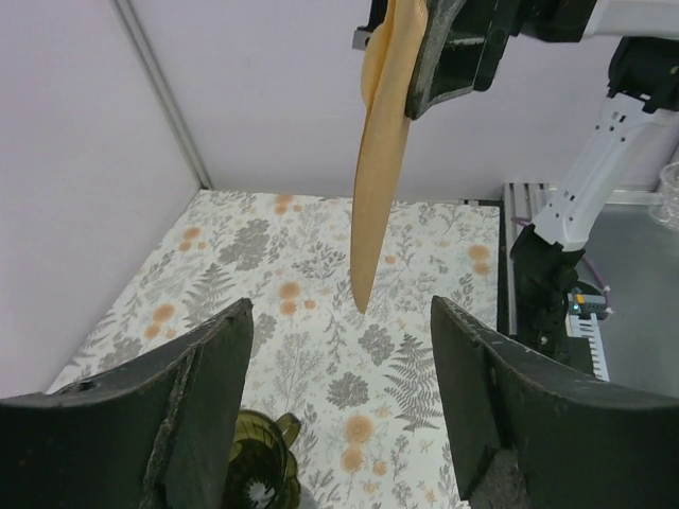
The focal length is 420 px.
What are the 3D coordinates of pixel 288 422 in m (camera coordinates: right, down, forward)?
(-0.056, 0.161, 0.399)

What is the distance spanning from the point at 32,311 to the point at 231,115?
0.534 m

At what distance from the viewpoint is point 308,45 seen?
30.28 inches

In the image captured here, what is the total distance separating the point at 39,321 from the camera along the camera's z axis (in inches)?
26.62

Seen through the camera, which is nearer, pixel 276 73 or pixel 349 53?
pixel 349 53

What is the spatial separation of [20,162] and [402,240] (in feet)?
2.130

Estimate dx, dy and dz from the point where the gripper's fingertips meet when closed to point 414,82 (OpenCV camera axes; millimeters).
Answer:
(27, -84, 5)

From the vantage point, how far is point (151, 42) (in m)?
0.826

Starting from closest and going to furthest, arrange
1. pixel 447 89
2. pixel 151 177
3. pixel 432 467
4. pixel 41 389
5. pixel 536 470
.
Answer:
pixel 536 470
pixel 447 89
pixel 432 467
pixel 41 389
pixel 151 177

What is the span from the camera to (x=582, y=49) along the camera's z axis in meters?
0.675

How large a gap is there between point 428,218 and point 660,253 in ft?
1.336

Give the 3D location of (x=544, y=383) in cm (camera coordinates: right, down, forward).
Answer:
(3.6, 2.3, 7.4)

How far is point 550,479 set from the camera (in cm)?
6.5

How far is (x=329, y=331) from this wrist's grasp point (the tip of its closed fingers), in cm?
55.7

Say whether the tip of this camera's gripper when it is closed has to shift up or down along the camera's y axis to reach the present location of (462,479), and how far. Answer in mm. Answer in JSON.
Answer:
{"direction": "down", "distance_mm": 41}

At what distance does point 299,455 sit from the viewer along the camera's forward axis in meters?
0.562

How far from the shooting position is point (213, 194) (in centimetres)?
101.5

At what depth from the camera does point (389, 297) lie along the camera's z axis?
726mm

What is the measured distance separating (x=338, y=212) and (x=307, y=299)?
238mm

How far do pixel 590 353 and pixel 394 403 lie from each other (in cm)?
29.6

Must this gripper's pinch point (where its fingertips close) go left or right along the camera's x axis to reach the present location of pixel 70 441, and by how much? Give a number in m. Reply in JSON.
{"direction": "left", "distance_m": 0.032}

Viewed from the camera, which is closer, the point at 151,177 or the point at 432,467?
the point at 432,467

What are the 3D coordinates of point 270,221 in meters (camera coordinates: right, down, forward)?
(-0.167, -0.076, 0.913)

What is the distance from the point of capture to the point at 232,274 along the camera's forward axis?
818 millimetres

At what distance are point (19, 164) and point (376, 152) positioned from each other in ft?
2.330

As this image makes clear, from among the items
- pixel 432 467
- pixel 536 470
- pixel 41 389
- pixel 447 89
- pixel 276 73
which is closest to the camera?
pixel 536 470
